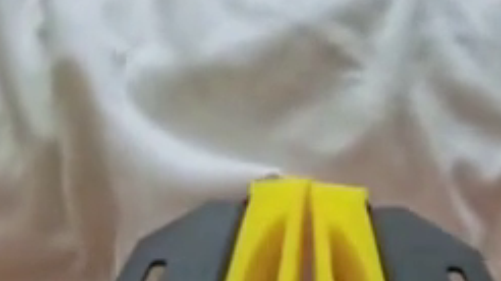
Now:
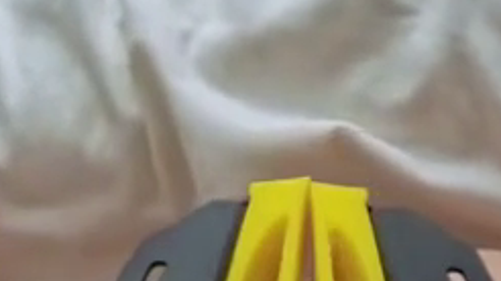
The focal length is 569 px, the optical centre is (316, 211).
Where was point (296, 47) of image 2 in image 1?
[237, 86]
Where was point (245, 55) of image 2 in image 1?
[183, 87]
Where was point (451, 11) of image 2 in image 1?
[396, 71]
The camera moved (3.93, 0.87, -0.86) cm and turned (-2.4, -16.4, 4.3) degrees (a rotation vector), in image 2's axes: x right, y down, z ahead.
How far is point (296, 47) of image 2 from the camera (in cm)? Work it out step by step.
Same point in image 1: (237, 86)
Lens distortion: small
Without the rotation = (237, 86) rotated by (2.4, 16.4, -4.3) degrees = (391, 61)
Shift in x = 391 - 296 = 95 px
Pixels from centre = 391 - 316 = 75 px
Depth = (focal length * move right - pixels from centre * move ahead) / shift = (569 * 3.93 - 75 * (-0.86)) / 95 = (2236.17 - (-64.5)) / 95 = 2300.67 / 95 = 24.2 cm
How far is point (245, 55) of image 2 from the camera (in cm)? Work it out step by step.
Same point in image 1: (183, 87)
Lens distortion: small
Without the rotation = (183, 87) rotated by (2.4, 16.4, -4.3) degrees = (338, 70)
Shift in x = 338 - 245 = 93 px
Pixels from centre = 338 - 316 = 22 px
Depth = (focal length * move right - pixels from centre * move ahead) / shift = (569 * 3.93 - 22 * (-0.86)) / 93 = (2236.17 - (-18.92)) / 93 = 2255.09 / 93 = 24.2 cm
